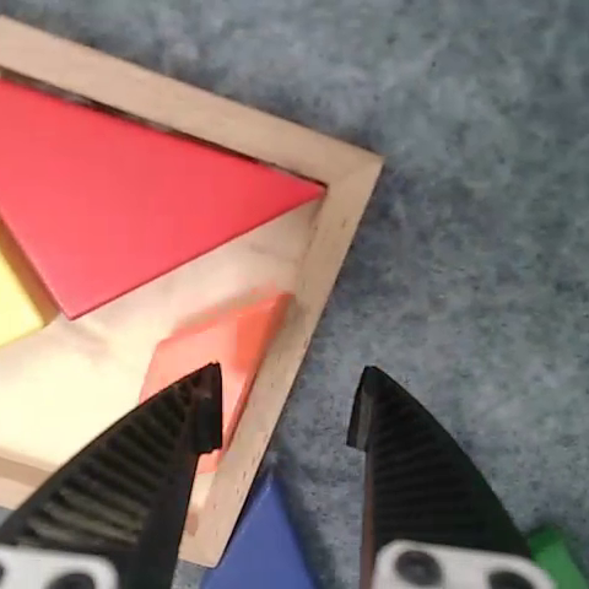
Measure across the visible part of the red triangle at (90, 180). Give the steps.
Actual span ≈ 4.5 cm
Endpoints: (53, 299), (111, 115)
Span in pixels = √((111 - 53)² + (299 - 115)²) = 193 px
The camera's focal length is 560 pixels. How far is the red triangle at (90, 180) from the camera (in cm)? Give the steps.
Depth = focal length · actual span / span in pixels = 560 · 4.5 / 193 = 13.1 cm
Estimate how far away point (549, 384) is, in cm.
14.6
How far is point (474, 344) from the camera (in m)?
0.143
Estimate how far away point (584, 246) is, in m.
0.134
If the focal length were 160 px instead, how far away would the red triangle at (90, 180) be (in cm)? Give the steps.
Depth = focal length · actual span / span in pixels = 160 · 4.5 / 193 = 3.7 cm
